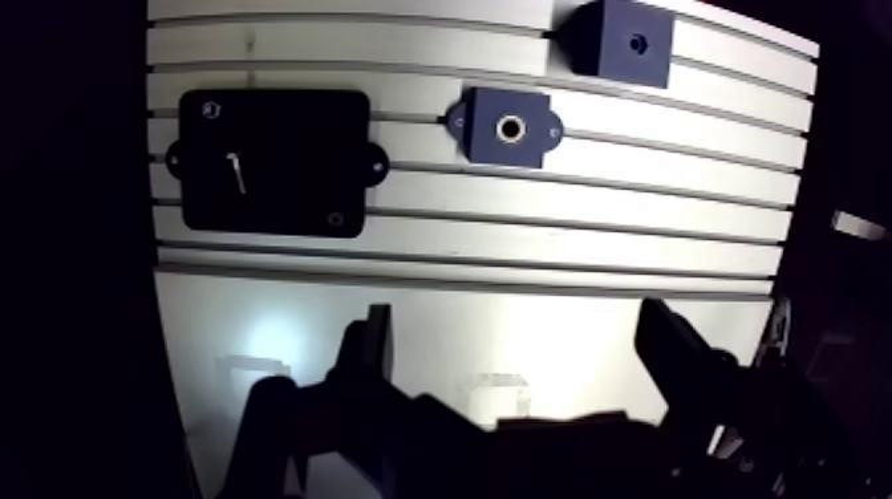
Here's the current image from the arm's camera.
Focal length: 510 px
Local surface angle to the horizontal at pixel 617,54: 1°
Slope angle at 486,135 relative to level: 2°
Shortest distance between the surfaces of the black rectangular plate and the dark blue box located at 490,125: 80 mm
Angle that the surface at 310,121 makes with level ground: 1°
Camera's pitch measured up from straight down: 19°
